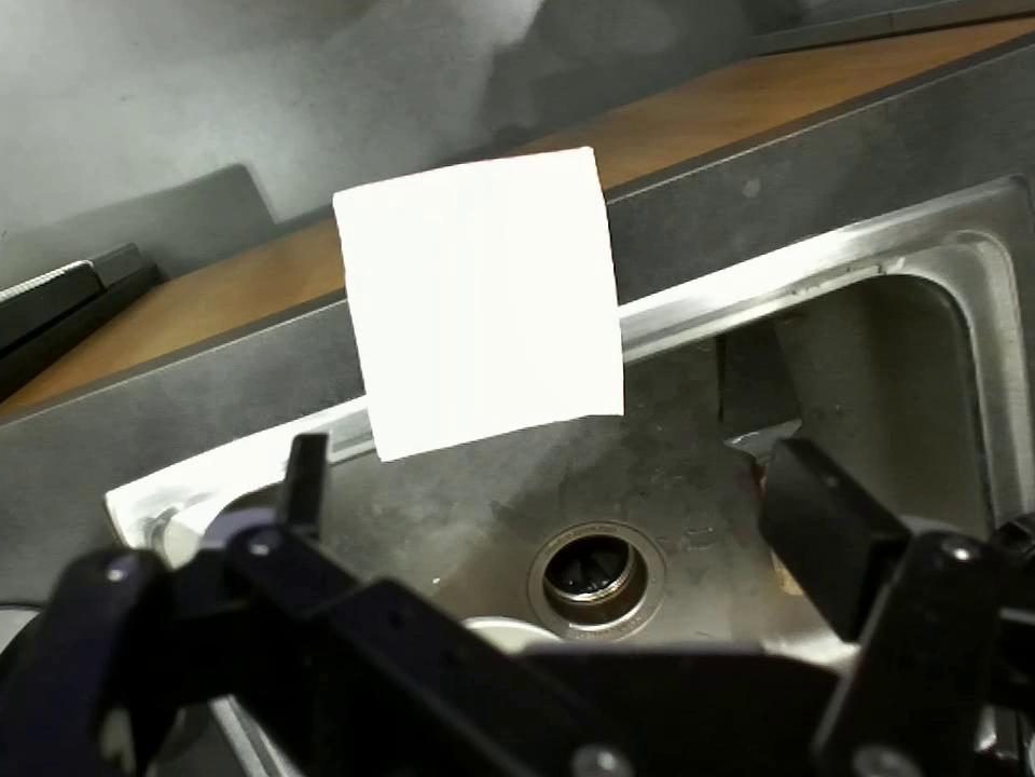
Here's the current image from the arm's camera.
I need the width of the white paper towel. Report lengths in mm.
It measures about 142 mm.

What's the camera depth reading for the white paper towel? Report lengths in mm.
Looks like 425 mm.

